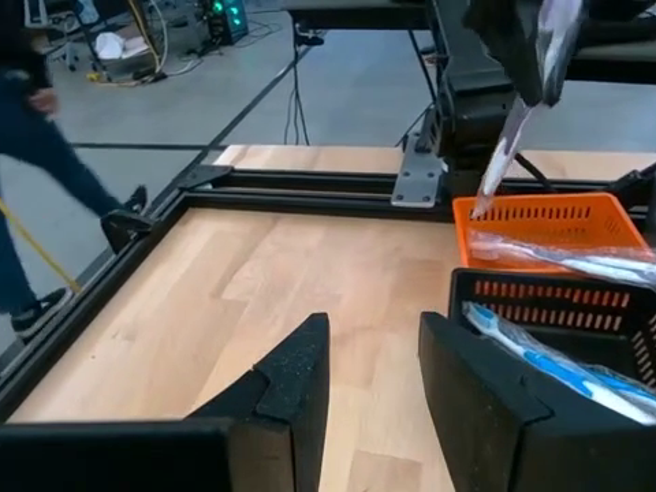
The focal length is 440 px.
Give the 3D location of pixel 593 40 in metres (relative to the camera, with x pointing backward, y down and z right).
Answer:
(-0.699, -0.327, 0.423)

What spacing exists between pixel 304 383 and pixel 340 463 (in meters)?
0.28

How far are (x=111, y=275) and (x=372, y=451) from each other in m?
0.34

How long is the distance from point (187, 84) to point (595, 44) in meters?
3.59

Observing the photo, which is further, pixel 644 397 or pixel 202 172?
pixel 202 172

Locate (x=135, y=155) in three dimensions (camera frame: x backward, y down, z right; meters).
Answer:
(-2.780, -0.570, -1.208)

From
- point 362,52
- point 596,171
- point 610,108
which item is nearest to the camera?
point 596,171

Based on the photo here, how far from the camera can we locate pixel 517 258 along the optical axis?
15.20 inches

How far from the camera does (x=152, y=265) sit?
512 millimetres

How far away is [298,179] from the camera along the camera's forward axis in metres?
0.59

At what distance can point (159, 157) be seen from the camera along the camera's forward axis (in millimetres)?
2707

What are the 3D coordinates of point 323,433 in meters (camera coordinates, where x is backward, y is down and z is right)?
(-0.092, 0.039, -0.001)

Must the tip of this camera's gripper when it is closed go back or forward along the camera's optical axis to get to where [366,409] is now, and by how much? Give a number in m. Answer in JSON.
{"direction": "forward", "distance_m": 0.232}

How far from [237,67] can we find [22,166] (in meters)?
1.89

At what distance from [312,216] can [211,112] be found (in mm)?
2878

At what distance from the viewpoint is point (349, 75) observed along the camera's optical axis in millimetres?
3345

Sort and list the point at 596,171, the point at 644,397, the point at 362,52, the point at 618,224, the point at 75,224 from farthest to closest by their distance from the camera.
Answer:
the point at 362,52 > the point at 75,224 > the point at 596,171 > the point at 618,224 > the point at 644,397

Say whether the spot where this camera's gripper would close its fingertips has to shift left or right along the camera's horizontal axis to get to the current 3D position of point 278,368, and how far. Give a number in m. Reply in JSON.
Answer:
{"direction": "left", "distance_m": 0.019}

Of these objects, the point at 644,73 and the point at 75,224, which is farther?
the point at 75,224

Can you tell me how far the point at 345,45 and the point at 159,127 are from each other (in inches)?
73.00

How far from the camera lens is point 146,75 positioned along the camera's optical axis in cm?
400.5

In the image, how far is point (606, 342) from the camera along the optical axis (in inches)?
13.83

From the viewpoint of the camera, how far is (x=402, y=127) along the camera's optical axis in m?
2.56

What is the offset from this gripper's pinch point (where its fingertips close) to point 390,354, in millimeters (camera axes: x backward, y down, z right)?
(-269, 73, 42)

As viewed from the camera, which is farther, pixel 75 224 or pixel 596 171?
pixel 75 224

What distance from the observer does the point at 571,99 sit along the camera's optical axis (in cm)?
259.5

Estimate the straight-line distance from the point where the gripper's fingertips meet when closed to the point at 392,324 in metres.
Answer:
0.30
